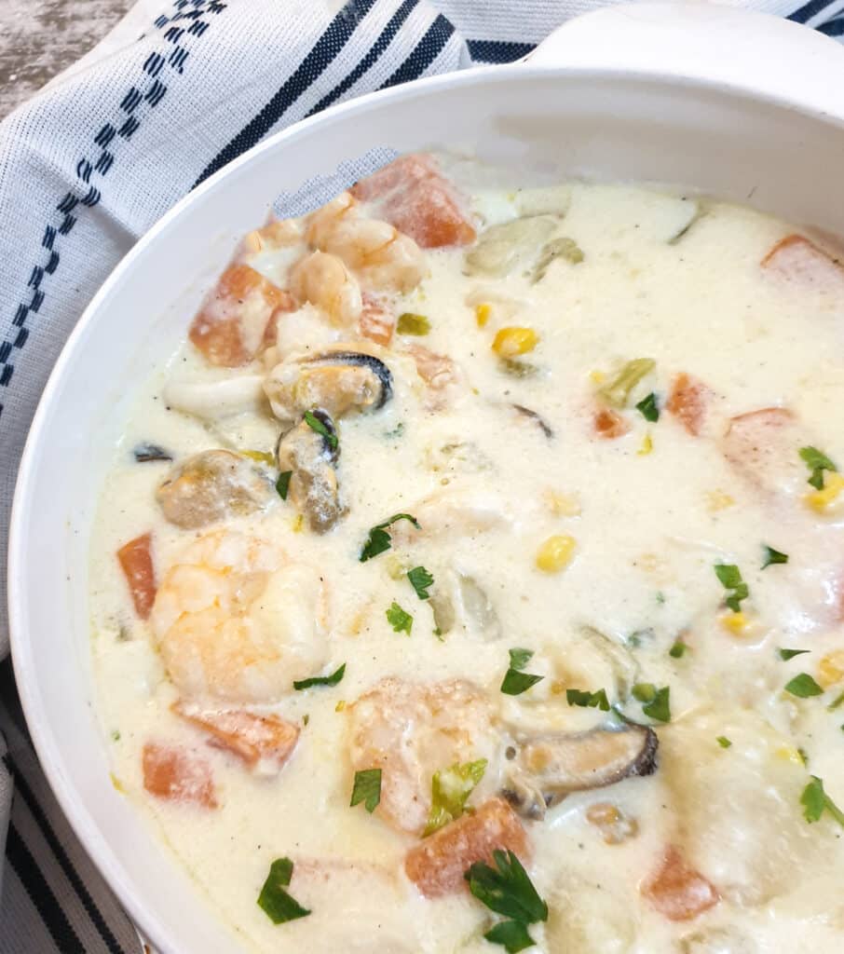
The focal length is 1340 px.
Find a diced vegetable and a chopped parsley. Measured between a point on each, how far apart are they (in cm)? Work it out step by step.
Diced vegetable: at (246, 734), depth ≈ 31.2 cm
Chopped parsley: at (508, 899), depth ≈ 29.2 cm
Gap in the image plane ≈ 6.7 cm
Depth gap = 31.2 − 29.2 = 2.0 cm
Total distance = √(gap in the image plane² + depth gap²) = √(6.7² + 2.0²) = 7.0 cm
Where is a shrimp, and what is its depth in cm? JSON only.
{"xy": [239, 620], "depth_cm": 31.7}
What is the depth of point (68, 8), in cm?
47.0
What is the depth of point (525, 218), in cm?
40.3
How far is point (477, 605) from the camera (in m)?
0.330
